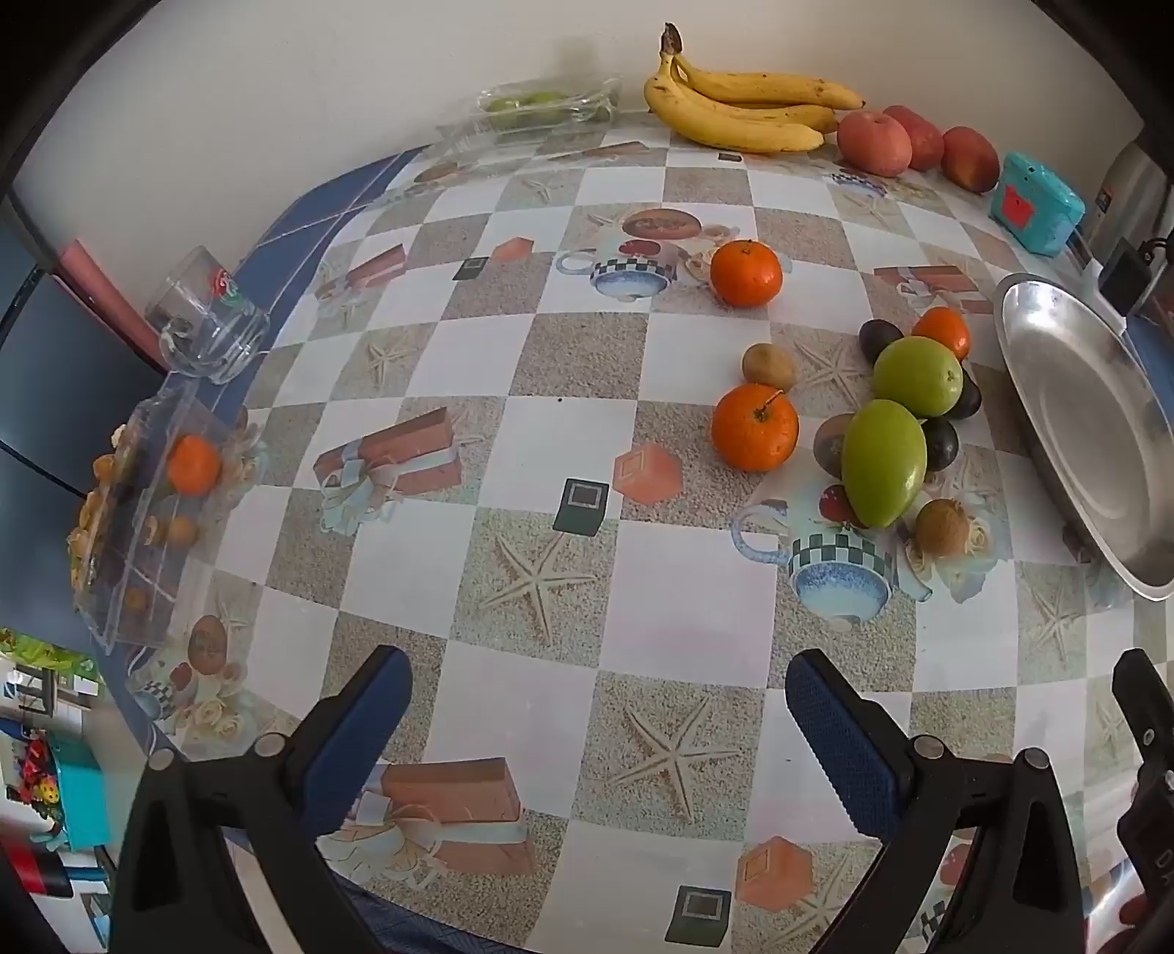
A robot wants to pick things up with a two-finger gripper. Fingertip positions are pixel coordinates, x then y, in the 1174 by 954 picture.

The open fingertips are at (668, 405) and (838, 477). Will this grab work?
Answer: No

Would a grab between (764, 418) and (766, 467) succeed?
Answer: No

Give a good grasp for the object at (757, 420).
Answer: [[688, 420], [814, 460]]

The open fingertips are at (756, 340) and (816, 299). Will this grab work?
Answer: No

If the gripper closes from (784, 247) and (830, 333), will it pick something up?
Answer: No

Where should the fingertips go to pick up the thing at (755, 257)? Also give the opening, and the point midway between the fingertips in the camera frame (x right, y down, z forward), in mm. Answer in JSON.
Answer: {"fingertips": [[690, 278], [798, 296]], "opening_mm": 61, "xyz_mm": [83, -128, 216]}

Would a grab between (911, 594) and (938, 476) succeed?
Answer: Yes

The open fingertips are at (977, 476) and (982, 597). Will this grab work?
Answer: No

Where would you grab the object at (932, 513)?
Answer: [[904, 572], [952, 495]]

